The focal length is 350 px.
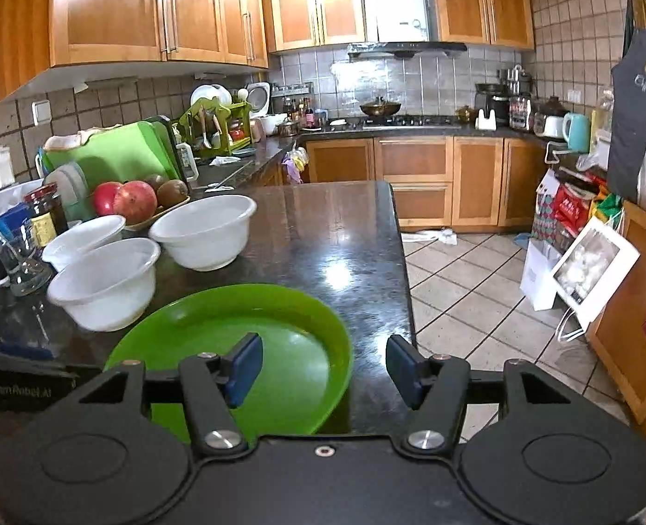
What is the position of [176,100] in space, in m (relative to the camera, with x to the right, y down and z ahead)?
(-0.877, -0.957, 1.773)

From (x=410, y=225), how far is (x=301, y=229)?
235.2 centimetres

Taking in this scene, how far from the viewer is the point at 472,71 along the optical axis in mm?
2501

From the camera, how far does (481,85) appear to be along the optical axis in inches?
97.28

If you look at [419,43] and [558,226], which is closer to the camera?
[558,226]

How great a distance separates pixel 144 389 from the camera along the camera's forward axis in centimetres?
7.2

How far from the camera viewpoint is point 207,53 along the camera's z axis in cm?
142.8

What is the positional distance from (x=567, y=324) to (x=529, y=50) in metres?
2.257

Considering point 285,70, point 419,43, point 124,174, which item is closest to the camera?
point 124,174

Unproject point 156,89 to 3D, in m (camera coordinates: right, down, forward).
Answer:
(-0.910, -0.930, 1.553)

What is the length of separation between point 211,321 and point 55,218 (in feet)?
1.263

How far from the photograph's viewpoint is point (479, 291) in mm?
1942

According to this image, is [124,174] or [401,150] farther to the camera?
[401,150]

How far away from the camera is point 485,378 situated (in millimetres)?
80

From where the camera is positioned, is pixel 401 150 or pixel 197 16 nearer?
pixel 197 16

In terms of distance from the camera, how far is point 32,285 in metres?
0.381

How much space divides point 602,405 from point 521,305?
81.2 centimetres

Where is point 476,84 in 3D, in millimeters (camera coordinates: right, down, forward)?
(1350, -1564, 2538)

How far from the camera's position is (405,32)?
86.12 inches

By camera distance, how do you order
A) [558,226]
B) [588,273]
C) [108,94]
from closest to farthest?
1. [588,273]
2. [108,94]
3. [558,226]

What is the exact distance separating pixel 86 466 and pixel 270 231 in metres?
0.436

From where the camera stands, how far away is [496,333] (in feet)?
5.241

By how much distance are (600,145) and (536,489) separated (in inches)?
71.43
